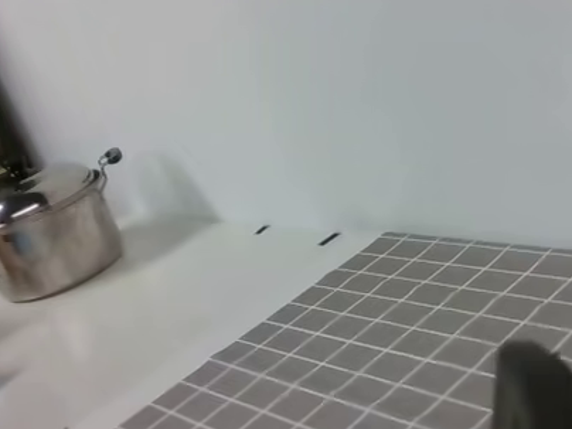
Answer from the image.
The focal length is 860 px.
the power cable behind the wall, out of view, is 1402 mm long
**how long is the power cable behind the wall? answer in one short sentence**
the power cable is 1402 mm long.

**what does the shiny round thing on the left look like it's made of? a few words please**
shiny metal, probably stainless steel

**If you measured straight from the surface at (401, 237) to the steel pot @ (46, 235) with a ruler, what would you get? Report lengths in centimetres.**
52.0

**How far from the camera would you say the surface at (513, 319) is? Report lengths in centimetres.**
75.9

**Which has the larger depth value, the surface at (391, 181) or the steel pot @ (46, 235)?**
steel pot @ (46, 235)

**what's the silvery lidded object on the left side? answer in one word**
pot

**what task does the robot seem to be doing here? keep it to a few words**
maybe moving cookware, not clear

